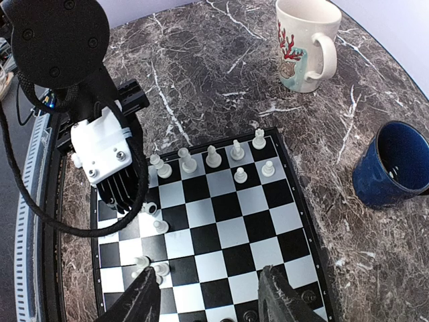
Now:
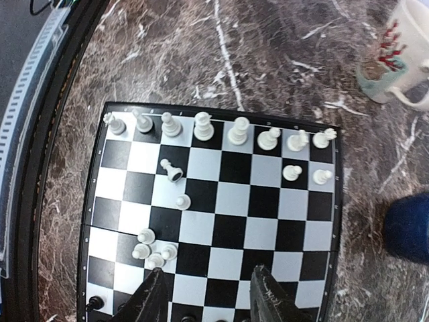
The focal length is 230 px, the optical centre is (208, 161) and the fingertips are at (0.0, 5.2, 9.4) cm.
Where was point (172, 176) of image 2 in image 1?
[148, 209]
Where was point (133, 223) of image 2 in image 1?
[131, 256]
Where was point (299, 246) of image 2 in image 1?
[271, 232]
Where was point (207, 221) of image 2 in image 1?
[185, 236]
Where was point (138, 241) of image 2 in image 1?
[137, 268]
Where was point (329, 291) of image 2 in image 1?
[320, 263]
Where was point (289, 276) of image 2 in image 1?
[273, 261]
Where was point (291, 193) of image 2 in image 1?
[247, 192]
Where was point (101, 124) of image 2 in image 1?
[92, 190]
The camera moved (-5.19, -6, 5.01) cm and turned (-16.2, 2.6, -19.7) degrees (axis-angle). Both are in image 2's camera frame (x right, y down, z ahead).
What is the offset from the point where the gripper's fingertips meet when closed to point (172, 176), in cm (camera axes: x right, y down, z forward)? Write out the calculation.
In image 1: (148, 209)
Lens distortion: small
Corrected for the turn = (148, 209) rotated by (16.2, -2.6, 19.7) degrees = (136, 120)
Parallax in y = 120 − 176 = -56 px
Pixels from centre = 120 − 161 = -41 px
Depth = (focal length × move down − pixels from centre × move ahead) ÷ parallax = (230 × (-6) − (-41) × 5.01) ÷ (-56) = (-1380 − (-205.41)) ÷ (-56) = -1174.59 ÷ (-56) = 21.0 cm
Right of the camera = (x − centre x) × depth ÷ focal length = (172 − 208) × 21.0 ÷ 230 = -3.3 cm
Down from the camera = (y − centre y) × depth ÷ focal length = (176 − 161) × 21.0 ÷ 230 = 1.4 cm
From the fingertips = (right, down, depth) − fingertips = (-3.3, 1.4, 21.0) − (0.0, 5.2, 9.4) = (-3.3, -3.8, 11.6) cm
Between the fingers? no
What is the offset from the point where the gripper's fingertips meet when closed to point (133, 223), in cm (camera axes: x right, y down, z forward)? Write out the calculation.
In image 1: (131, 256)
Lens distortion: large, but it mostly cancels out here
Corrected for the turn = (131, 256) rotated by (16.2, -2.6, 19.7) degrees = (108, 157)
Parallax in y = 157 − 223 = -66 px
Pixels from centre = 157 − 161 = -4 px
Depth = (focal length × move down − pixels from centre × move ahead) ÷ parallax = (230 × (-6) − (-4) × 5.01) ÷ (-66) = (-1380 − (-20.04)) ÷ (-66) = -1359.96 ÷ (-66) = 20.6 cm
Right of the camera ≈ -7.2 cm
Down from the camera ≈ 5.9 cm
From the fingertips = (right, down, depth) − fingertips = (-7.2, 5.9, 20.6) − (0.0, 5.2, 9.4) = (-7.2, 0.7, 11.2) cm
Between the fingers? no
